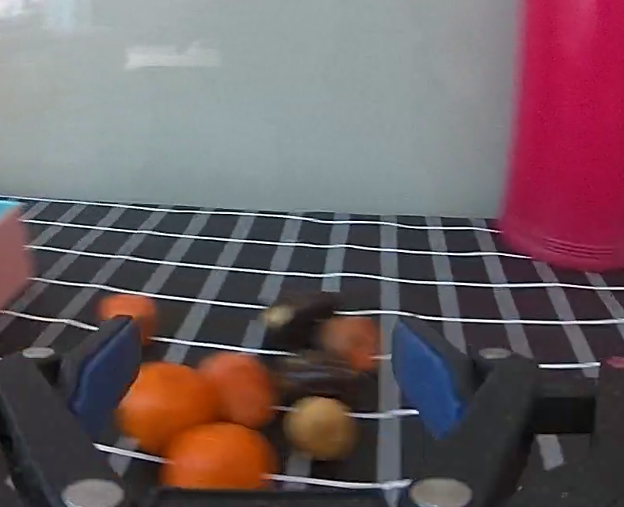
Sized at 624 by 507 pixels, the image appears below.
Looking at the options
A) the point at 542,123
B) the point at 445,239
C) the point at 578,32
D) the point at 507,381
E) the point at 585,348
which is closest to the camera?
the point at 507,381

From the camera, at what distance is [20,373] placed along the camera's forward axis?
0.084 metres

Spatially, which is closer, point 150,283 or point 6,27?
point 150,283

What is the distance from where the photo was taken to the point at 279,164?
533mm

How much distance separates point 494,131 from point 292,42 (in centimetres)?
19.5

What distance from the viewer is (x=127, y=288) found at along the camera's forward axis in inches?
15.08

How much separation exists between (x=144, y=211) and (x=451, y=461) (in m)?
0.469

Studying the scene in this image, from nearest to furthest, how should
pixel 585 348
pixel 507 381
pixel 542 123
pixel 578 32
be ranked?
pixel 507 381 → pixel 585 348 → pixel 578 32 → pixel 542 123

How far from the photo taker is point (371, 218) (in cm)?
50.2

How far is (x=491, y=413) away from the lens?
0.252 ft

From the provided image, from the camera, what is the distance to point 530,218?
0.433 m

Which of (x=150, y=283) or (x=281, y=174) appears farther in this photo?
(x=281, y=174)

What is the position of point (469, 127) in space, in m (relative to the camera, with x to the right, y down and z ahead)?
(0.140, -0.108, 0.502)

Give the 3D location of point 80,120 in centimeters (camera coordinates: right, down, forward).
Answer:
(-22.5, -12.7, 53.4)

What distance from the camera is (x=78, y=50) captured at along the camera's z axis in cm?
50.7

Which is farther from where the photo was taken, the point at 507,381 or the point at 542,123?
the point at 542,123

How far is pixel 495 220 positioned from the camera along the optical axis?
19.61 inches

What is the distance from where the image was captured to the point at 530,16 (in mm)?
392

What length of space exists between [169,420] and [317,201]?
34.2cm

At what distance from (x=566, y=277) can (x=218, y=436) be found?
293 mm

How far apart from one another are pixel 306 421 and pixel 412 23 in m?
0.360

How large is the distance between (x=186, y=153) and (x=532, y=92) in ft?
1.023

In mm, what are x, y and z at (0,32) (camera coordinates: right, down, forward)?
(-313, -217, 504)
